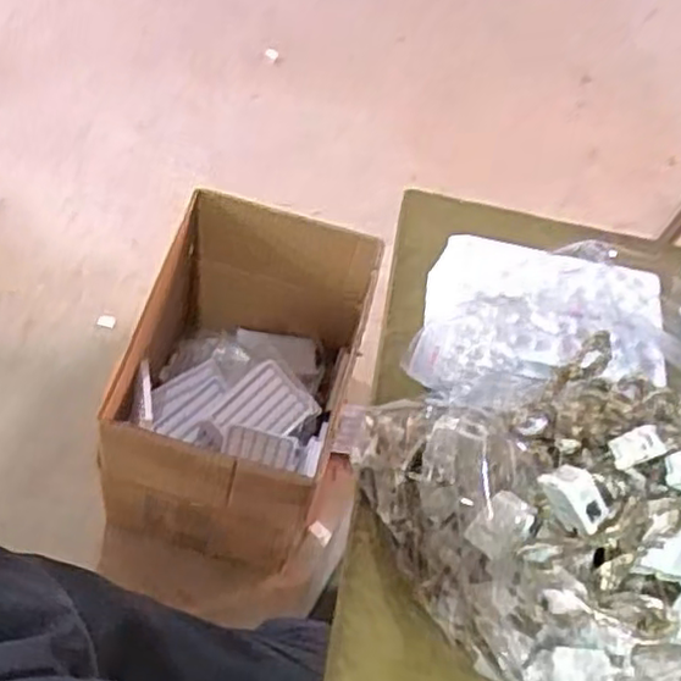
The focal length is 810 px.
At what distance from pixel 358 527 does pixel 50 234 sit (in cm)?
128.7

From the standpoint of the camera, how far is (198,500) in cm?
101.4

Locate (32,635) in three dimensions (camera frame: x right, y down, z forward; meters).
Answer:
(-0.115, 0.110, 0.276)

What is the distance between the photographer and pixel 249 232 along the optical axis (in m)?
1.214

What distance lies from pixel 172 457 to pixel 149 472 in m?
0.072

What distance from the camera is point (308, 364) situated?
1.344 m

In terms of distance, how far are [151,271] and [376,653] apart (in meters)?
1.165

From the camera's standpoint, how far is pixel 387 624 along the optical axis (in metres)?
0.400

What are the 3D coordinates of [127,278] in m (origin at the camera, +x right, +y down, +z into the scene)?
(-0.391, -0.109, 1.454)

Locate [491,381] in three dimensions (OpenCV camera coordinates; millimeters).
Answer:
(65, 20, 379)

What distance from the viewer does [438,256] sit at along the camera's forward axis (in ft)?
1.794

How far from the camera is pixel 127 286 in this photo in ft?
4.696

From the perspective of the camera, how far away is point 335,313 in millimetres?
1312

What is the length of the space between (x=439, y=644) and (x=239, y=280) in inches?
37.39

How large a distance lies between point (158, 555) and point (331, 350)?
43.9 centimetres

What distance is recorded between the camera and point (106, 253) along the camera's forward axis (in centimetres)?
152.7

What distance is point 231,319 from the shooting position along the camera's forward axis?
1359 millimetres
